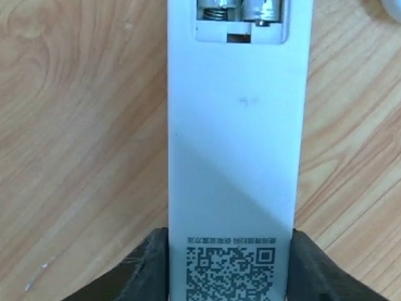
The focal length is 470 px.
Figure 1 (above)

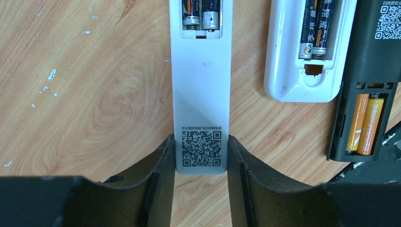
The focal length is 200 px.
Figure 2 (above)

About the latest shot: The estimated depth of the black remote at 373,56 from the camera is 12.9 cm.
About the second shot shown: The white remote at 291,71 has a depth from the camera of 12.3 cm.
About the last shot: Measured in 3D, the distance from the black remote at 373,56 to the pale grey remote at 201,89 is 11.2 cm.
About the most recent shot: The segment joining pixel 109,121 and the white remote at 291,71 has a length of 12.7 cm.
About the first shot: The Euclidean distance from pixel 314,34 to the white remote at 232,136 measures 4.2 cm.
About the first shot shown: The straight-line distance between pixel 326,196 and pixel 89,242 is 7.8 cm.
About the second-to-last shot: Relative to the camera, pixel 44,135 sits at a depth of 14.2 cm.
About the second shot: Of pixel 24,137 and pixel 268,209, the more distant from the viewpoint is pixel 24,137.
